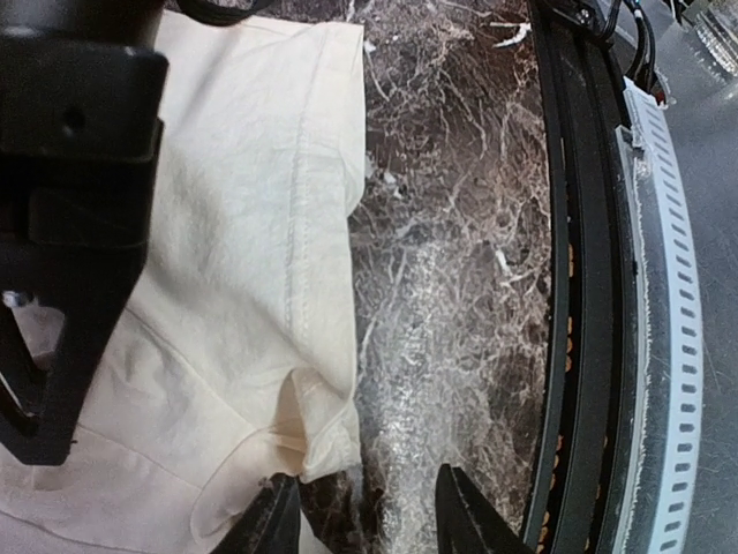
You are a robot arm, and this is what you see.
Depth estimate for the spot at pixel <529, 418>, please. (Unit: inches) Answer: 5.4 inches
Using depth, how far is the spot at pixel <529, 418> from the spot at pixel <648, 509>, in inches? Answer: 3.7 inches
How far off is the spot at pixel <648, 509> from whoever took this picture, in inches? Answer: 5.3 inches
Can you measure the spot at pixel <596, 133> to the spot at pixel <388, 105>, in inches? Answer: 5.3 inches
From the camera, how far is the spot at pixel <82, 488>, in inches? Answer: 3.8 inches
